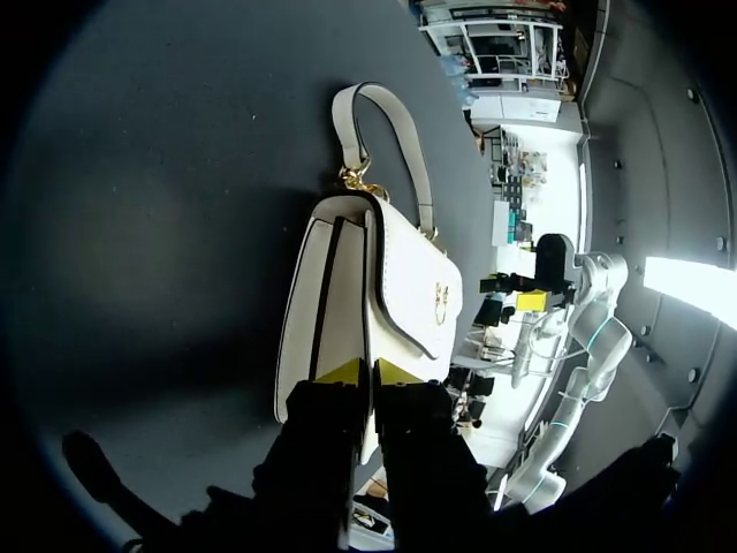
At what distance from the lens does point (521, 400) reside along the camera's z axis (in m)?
3.967

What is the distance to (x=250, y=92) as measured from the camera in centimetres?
8.2

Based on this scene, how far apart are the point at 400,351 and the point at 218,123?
5.83 inches

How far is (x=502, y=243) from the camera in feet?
4.836

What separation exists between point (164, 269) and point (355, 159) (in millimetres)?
124

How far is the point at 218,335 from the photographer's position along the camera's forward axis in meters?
0.093

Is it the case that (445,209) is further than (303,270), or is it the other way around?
(445,209)

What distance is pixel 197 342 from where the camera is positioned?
0.275 ft

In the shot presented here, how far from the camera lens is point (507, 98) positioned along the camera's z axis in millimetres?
2876

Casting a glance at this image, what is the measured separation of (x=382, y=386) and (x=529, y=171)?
6156 mm

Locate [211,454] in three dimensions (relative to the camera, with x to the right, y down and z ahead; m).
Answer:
(-0.085, 0.097, 0.083)

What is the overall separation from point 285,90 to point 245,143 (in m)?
0.041

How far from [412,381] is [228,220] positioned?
10.2 cm

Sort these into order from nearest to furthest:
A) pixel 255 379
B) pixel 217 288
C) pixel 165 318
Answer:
pixel 165 318
pixel 217 288
pixel 255 379

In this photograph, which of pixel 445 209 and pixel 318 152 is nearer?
pixel 318 152

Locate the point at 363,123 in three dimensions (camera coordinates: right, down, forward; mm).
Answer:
(-4, -113, 159)

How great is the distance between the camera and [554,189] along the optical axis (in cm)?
411.6

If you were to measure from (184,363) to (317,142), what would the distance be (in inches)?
5.33

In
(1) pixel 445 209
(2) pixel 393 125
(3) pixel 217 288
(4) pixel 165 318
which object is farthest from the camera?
(1) pixel 445 209

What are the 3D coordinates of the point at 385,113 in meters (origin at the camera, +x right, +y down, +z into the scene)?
(0.015, -0.142, 0.182)

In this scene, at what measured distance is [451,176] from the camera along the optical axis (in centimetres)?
38.4

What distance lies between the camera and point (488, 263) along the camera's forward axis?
48.59 inches

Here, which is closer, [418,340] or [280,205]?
[280,205]
